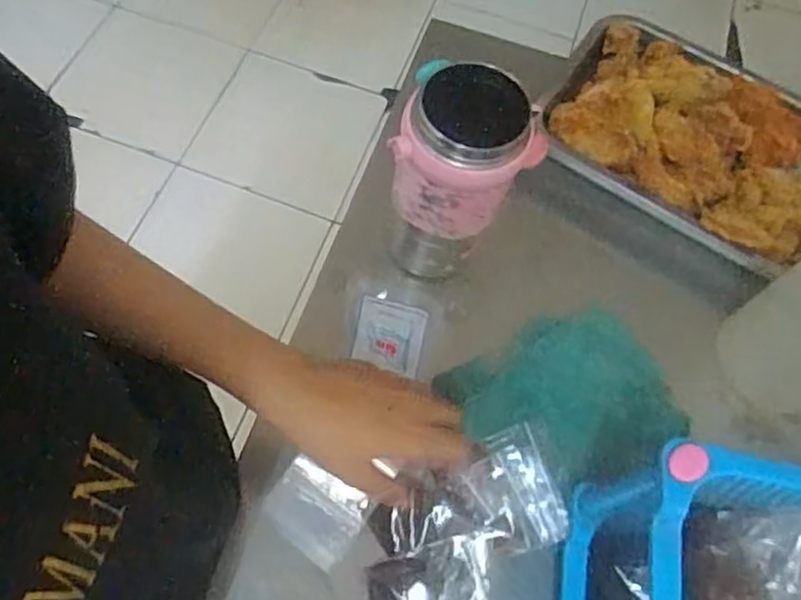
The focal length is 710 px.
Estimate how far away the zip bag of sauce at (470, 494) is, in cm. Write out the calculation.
Opposite edges: (383, 550), (552, 476)
Physical size ≈ 14.0 cm
Apparent size = √((552 - 383)² + (550 - 476)²) = 184 px
Distance from the camera = focal length · physical size / apparent size = 710 · 14.0 / 184 = 54.0 cm
